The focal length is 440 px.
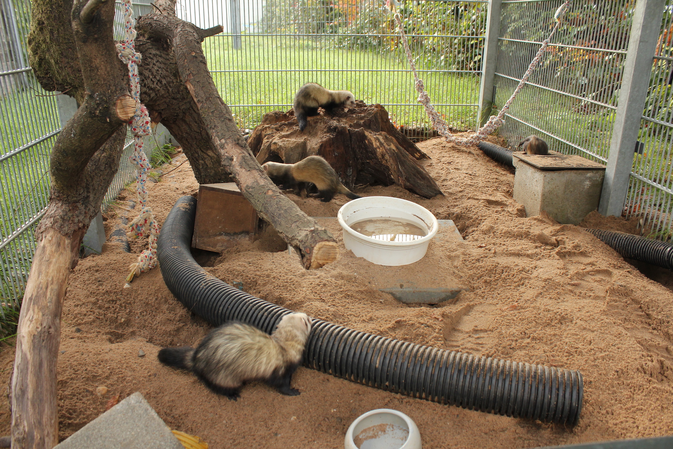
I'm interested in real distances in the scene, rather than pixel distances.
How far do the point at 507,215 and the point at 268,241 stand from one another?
2.35 m

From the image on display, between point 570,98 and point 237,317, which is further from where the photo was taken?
point 570,98

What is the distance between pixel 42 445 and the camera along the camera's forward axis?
1553 millimetres

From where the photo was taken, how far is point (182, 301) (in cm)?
275

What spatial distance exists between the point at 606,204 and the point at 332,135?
292 cm

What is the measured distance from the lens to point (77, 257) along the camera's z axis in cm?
261

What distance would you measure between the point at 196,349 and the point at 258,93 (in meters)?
6.56

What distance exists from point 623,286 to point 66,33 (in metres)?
3.91

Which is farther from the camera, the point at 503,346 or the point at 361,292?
the point at 361,292

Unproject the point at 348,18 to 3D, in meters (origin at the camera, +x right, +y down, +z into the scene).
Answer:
(0.19, -3.29, 6.98)

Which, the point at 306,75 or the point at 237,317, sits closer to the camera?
the point at 237,317

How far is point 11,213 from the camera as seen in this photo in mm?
2855

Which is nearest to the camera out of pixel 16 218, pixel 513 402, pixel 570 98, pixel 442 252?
pixel 513 402

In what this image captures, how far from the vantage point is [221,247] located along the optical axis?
369cm

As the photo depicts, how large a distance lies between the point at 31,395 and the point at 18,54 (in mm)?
2435

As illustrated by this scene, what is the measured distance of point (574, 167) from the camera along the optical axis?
165 inches

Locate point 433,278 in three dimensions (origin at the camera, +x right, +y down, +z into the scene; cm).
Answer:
(70, 39, 316)

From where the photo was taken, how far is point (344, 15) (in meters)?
6.95

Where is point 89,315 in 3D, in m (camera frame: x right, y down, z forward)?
(-1.53, 0.57, 2.71)

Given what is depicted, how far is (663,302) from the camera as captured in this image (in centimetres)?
280

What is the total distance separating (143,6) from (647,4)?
5739mm

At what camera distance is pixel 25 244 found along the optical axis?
9.84 ft

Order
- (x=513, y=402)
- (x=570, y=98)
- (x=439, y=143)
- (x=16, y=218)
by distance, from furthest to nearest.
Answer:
(x=439, y=143)
(x=570, y=98)
(x=16, y=218)
(x=513, y=402)
